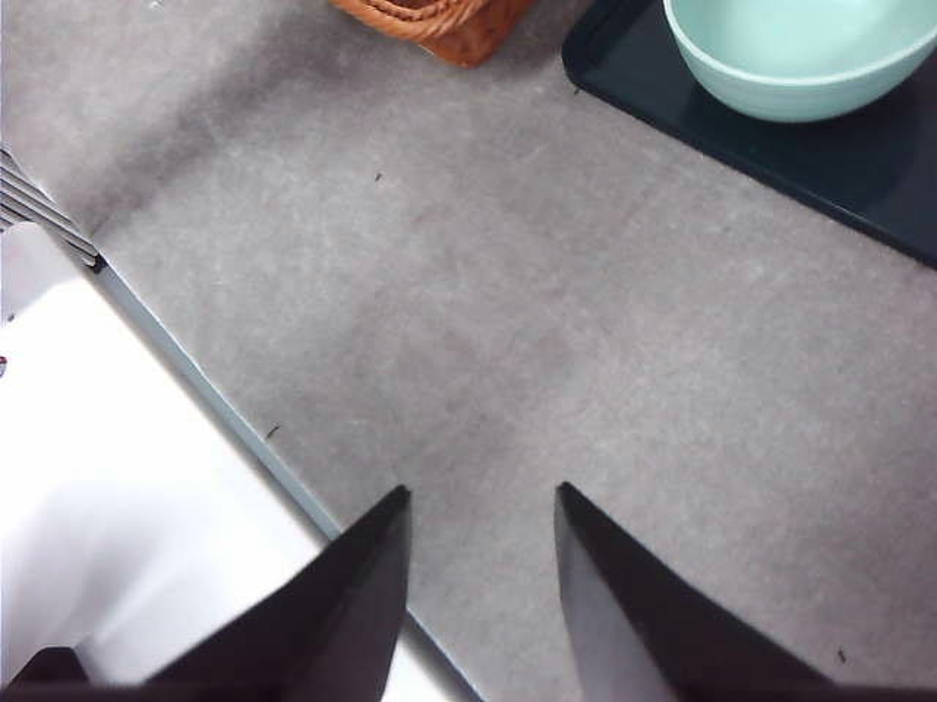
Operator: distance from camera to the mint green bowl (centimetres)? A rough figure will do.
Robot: ~33 cm
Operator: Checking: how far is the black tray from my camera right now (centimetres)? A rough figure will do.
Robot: ~29 cm
